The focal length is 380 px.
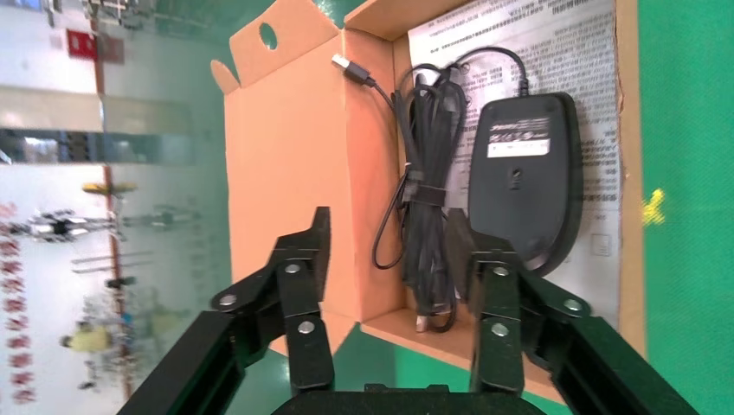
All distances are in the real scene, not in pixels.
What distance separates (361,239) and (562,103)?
0.150 m

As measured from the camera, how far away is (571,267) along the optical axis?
0.670ft

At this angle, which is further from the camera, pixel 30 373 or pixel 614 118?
pixel 30 373

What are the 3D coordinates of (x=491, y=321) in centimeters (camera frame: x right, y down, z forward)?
(3.1, 2.8, 9.6)

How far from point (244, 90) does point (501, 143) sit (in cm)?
27.6

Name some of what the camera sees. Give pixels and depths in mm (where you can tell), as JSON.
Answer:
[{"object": "bundled black data cable", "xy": [428, 194]}, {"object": "black mouse", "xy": [524, 177], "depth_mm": 188}]

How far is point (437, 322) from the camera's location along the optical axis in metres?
0.252

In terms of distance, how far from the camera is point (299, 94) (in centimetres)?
29.9

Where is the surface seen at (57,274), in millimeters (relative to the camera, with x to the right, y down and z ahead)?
(-3654, 736, 4389)

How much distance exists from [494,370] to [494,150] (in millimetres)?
142

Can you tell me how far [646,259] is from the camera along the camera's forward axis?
183mm

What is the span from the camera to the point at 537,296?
0.353ft

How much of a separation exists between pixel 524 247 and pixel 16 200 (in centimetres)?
571.7

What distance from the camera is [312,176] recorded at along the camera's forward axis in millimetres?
295

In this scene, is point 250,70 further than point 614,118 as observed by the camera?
Yes

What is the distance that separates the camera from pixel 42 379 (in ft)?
14.170

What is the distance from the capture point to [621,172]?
17.9cm

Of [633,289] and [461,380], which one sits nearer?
[633,289]
